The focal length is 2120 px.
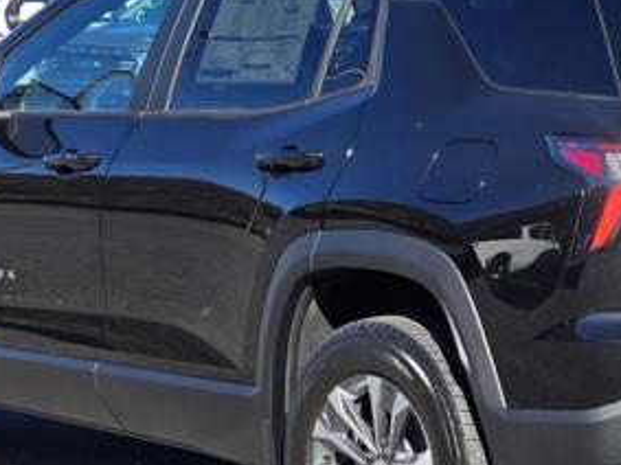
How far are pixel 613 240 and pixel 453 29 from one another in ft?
2.89

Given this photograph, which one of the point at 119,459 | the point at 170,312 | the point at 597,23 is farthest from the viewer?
the point at 119,459

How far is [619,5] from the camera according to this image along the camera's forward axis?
17.1 ft

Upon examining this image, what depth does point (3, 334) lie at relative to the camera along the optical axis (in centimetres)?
680

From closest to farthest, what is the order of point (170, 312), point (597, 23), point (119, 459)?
point (597, 23), point (170, 312), point (119, 459)

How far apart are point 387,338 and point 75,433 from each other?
2.99 meters

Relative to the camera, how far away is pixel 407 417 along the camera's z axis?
547 cm

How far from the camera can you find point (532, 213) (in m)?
5.05

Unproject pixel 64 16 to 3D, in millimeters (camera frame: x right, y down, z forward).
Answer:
(-786, -692, 6858)

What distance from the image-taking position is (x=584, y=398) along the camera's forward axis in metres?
5.01

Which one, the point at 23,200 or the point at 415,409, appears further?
the point at 23,200

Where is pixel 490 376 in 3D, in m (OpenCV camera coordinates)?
(0.44, 0.35, 5.16)

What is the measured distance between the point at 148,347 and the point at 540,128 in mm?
1637

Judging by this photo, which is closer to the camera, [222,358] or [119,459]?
[222,358]

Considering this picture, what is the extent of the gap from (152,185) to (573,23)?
148 centimetres

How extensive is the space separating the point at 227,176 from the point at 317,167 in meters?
0.35

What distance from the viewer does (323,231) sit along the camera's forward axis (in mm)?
5593

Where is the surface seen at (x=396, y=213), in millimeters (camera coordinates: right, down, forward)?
(217, -47, 5376)

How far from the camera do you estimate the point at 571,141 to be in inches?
198

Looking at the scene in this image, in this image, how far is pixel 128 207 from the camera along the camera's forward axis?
6243 mm

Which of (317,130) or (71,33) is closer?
(317,130)

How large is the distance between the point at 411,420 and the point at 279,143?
2.85 ft

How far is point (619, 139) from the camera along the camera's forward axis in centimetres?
495
